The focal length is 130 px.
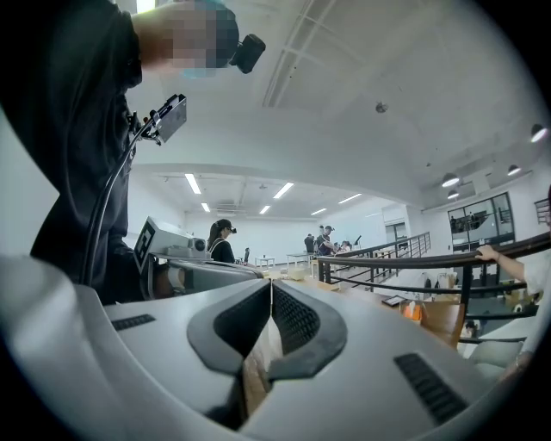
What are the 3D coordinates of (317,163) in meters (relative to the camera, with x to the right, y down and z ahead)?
(0.743, -0.908, 1.998)

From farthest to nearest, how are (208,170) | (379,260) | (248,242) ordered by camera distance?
(248,242) > (208,170) > (379,260)

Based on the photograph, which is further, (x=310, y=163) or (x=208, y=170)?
(x=310, y=163)

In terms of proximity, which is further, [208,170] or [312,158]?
[312,158]

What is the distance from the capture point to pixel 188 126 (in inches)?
58.03

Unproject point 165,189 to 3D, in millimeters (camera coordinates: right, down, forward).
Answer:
(-4327, -1117, 4283)

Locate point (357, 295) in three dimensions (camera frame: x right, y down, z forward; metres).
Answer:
(0.746, 0.681, 0.912)

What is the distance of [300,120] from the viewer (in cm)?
204.5

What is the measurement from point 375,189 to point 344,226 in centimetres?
403.0

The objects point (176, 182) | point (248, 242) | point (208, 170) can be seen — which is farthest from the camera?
point (248, 242)

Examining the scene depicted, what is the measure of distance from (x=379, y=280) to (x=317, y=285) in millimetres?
2603

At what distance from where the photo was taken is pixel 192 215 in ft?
20.90

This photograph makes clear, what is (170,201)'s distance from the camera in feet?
15.53

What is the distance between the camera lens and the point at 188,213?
20.791ft

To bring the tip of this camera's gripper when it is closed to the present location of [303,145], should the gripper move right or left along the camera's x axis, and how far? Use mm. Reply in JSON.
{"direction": "right", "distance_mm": 520}

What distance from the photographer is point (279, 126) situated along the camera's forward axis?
6.198ft

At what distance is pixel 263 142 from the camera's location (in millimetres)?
1752

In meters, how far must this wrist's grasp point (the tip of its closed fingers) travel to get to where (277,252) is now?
6.94

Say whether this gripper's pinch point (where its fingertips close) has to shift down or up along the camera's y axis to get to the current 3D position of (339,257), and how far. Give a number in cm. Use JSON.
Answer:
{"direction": "down", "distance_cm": 43.2}

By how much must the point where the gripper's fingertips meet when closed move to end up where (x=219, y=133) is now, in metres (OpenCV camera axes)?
(-0.765, -1.270, 1.480)

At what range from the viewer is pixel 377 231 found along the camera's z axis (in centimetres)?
472.8

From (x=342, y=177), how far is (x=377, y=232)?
441.8cm

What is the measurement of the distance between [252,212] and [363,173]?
5.46 m

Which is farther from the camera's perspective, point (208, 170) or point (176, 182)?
point (176, 182)

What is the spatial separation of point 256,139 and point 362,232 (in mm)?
5965

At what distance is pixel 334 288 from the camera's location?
44.50 inches

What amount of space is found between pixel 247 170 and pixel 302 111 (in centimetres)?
174.9
